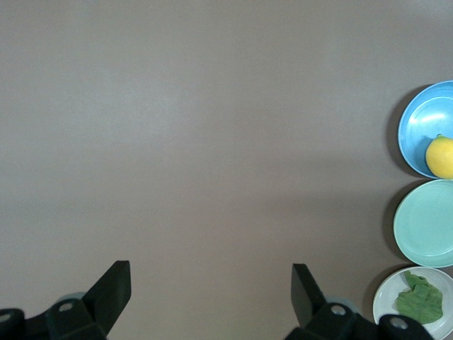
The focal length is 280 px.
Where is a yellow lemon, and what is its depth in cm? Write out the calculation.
Position in the image: (439, 156)
Edges: (439, 134), (439, 177)
Size in pixels = 177 - 134 = 43 px
Real size ≈ 8.6 cm
Distance = focal length · real size / size in pixels = 280 · 8.6 / 43 = 56.0 cm
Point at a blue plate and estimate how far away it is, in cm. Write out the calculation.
Position in the image: (411, 120)
Edges: (425, 88), (425, 176)
Size in pixels = 176 - 88 = 88 px
Real size ≈ 17.7 cm
Distance = focal length · real size / size in pixels = 280 · 17.7 / 88 = 56.3 cm
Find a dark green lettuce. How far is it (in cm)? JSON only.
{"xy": [420, 297], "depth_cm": 61.9}
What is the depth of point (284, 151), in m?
0.587
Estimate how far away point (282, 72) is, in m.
0.563
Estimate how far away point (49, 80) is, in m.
0.569
